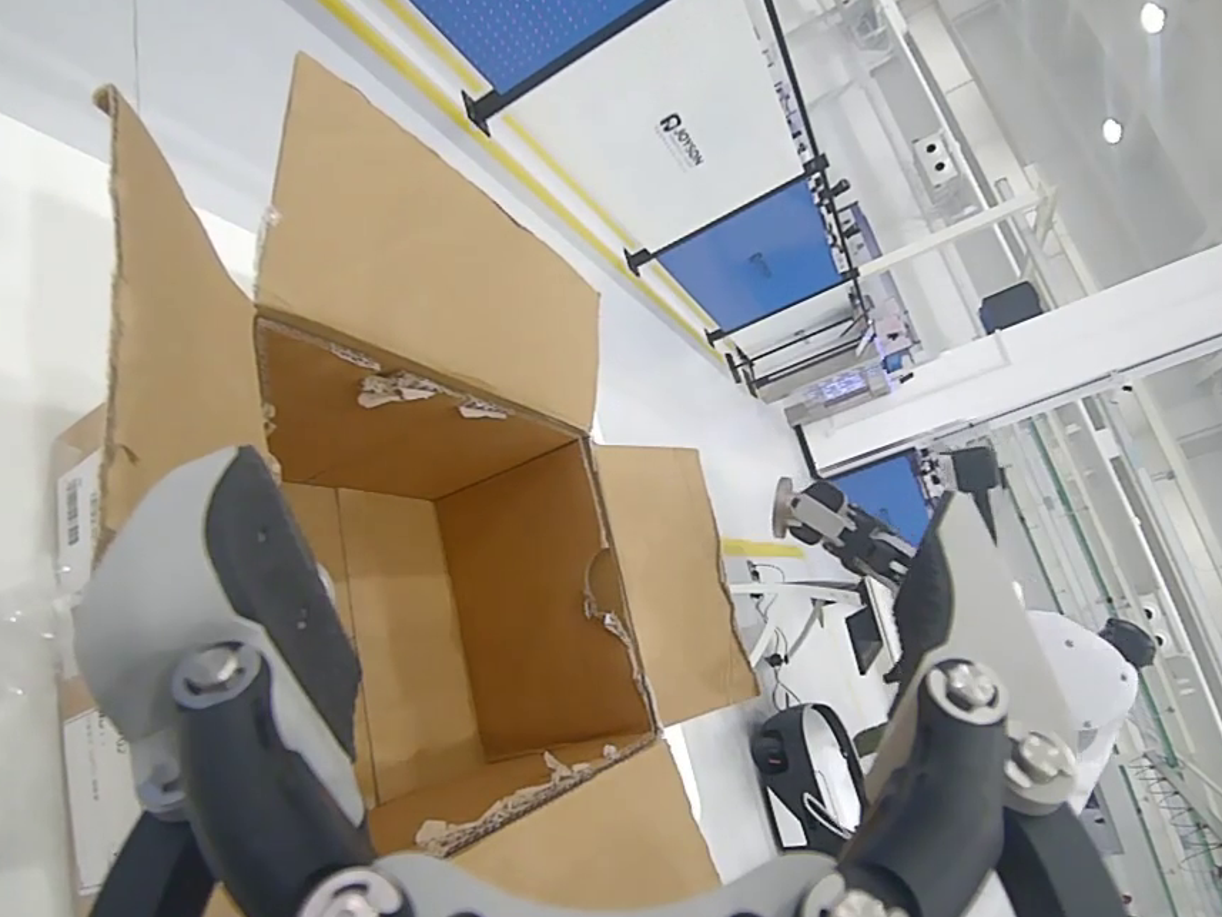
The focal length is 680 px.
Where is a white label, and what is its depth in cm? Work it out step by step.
Location: (74, 497)
Endpoints: (75, 592), (78, 464)
Size in pixels = √((78 − 75)² + (592 − 464)²) = 128 px
Physical size ≈ 6.6 cm
Depth = focal length × physical size ÷ size in pixels = 680 × 6.6 ÷ 128 = 35.1 cm
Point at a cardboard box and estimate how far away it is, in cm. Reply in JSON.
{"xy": [531, 585], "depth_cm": 55.2}
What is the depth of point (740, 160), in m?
3.068
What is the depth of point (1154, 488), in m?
6.529
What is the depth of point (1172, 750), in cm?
660.2
